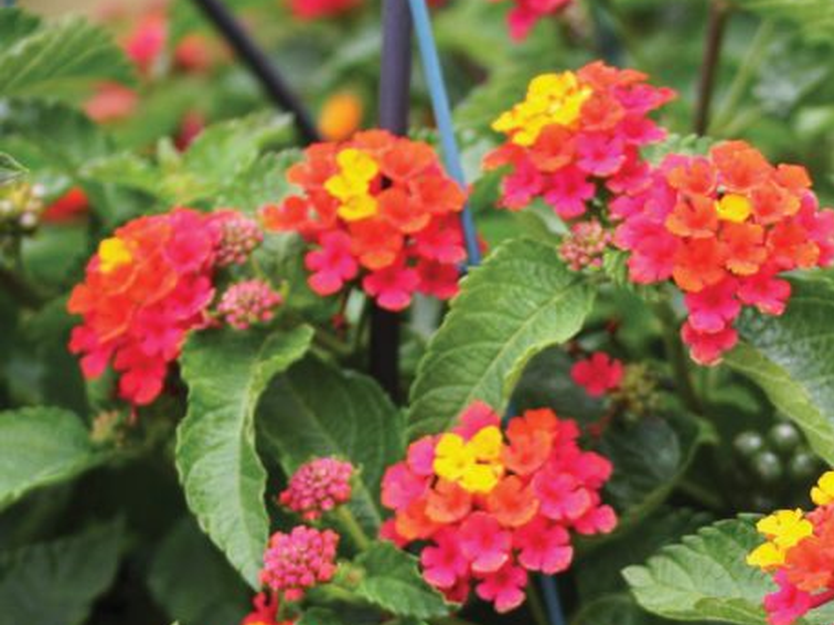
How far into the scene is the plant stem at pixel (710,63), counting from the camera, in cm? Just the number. 61.1
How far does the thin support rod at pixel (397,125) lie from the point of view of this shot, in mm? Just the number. 550
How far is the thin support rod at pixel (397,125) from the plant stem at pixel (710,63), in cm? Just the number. 9.2
